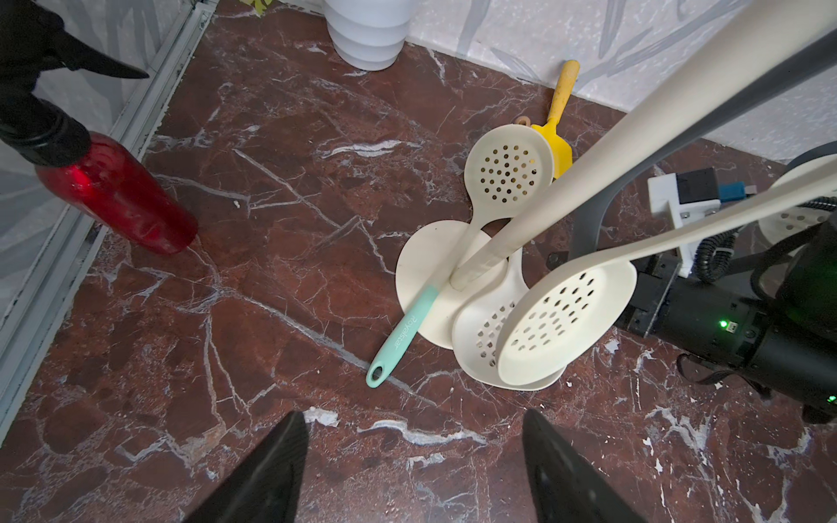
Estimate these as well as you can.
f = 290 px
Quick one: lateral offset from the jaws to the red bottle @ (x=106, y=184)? It's 20.5 cm left.
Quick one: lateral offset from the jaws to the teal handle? It's 1.9 cm left.
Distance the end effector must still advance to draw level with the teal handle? 15.3 cm in the pointing direction.
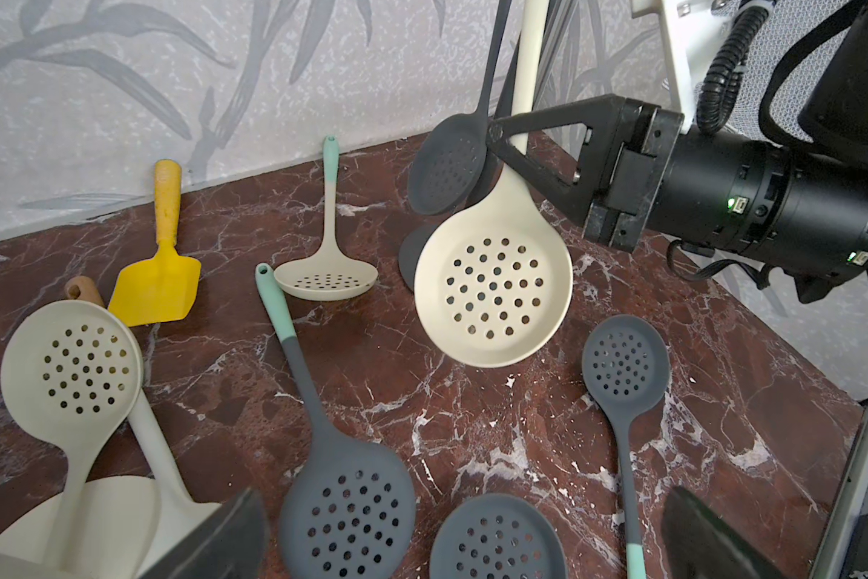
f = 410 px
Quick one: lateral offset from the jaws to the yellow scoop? It's 29.5 cm left.
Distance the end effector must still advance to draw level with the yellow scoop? 28.0 cm in the pointing direction.
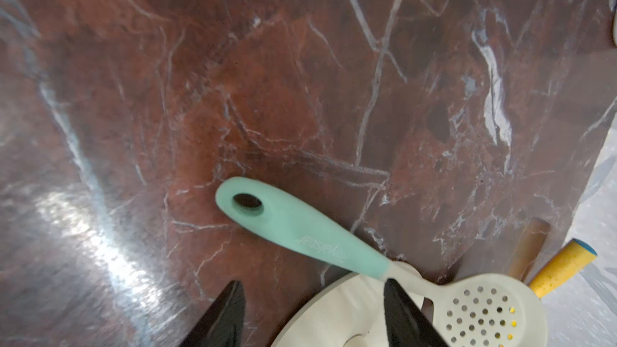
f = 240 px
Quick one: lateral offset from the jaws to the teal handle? It's 1.2 cm left.
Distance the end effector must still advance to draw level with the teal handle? 2.1 cm in the pointing direction.
